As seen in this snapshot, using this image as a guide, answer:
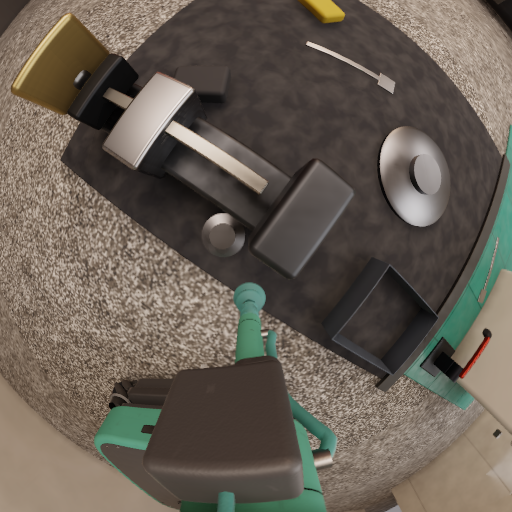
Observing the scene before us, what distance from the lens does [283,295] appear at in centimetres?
49.3

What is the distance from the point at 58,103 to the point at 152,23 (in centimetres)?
40.9

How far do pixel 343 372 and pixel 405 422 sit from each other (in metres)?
0.59

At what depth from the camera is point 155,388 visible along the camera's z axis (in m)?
0.46

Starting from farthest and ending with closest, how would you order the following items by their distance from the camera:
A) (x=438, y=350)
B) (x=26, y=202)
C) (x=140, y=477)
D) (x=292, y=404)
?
(x=438, y=350) > (x=26, y=202) > (x=140, y=477) > (x=292, y=404)

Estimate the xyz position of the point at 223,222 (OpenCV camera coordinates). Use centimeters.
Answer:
(-6.5, -6.7, 44.6)

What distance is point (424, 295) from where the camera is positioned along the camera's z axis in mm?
512

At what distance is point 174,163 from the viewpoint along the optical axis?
1.181 ft

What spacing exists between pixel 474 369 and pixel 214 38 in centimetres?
126.8

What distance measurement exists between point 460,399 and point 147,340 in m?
1.47

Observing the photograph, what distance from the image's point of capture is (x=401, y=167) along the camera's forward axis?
42.2cm

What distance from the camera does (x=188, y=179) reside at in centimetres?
36.7

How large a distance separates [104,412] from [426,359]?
119.3 centimetres

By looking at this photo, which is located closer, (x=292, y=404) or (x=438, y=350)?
(x=292, y=404)

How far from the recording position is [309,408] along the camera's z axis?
0.59 m

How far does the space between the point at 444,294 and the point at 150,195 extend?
84.9 cm

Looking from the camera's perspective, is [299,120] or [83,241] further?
[83,241]

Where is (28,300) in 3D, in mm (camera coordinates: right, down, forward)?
(-794, 155, 489)

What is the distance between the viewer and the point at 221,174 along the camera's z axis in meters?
0.37

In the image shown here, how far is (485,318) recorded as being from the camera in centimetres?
50.6

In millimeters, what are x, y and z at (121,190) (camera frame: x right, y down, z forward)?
(-304, -148, 434)

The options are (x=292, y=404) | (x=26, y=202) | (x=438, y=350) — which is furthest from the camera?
(x=438, y=350)
